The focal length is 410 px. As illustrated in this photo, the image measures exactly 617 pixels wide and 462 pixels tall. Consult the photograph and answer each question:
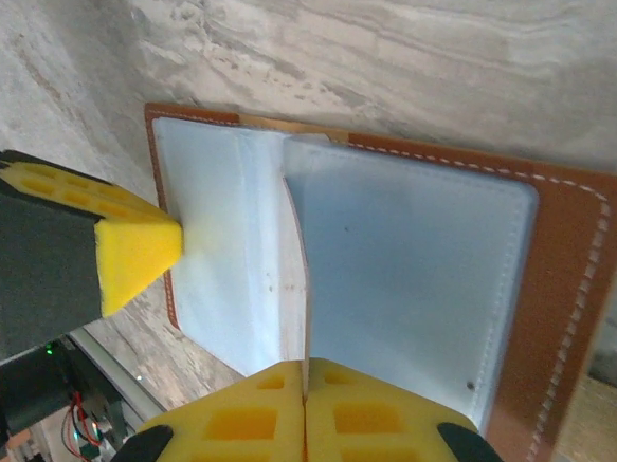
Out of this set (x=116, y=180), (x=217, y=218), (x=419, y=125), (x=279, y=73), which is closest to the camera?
(x=419, y=125)

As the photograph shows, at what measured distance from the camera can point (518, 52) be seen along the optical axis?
2.96 inches

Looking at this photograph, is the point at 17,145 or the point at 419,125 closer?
the point at 419,125

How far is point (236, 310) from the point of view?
157 millimetres

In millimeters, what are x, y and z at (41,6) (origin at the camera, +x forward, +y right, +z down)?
(205, -137, -115)

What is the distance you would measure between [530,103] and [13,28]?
0.29 metres

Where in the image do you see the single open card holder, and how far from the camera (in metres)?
(569, 287), 0.079 metres

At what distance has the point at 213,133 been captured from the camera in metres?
0.13

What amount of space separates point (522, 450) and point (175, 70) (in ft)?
0.51

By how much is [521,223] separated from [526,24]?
3.6 cm

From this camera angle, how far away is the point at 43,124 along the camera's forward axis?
0.839 feet

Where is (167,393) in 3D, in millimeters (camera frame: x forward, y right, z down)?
(255, -87, 101)

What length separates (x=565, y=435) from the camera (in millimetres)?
89

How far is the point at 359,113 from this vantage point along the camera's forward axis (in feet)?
0.33

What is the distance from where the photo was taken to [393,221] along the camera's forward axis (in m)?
0.10

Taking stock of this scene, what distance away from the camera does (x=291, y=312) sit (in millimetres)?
135

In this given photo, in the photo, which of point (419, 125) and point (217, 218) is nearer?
point (419, 125)

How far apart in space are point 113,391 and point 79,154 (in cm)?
20.0
